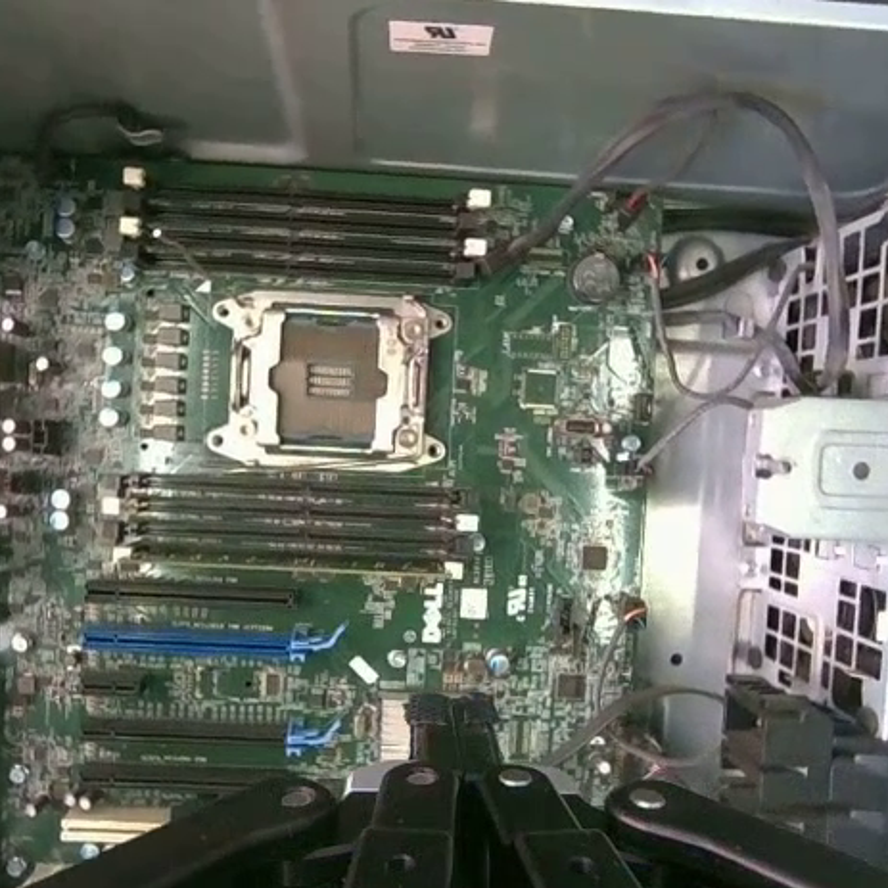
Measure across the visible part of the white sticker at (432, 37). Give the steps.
Physical span ≈ 3.1 cm
Edge pixels: (387, 35), (491, 41)
Apparent span = √((491 - 387)² + (41 - 35)²) = 104 px
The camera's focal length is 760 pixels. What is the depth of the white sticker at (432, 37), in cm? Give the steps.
Depth = focal length · physical span / apparent span = 760 · 3.1 / 104 = 22.7 cm
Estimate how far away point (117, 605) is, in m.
0.33
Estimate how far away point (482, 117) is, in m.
0.27
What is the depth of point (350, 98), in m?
0.27
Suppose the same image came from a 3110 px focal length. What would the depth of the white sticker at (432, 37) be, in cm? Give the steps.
Depth = focal length · physical span / apparent span = 3110 · 3.1 / 104 = 92.7 cm
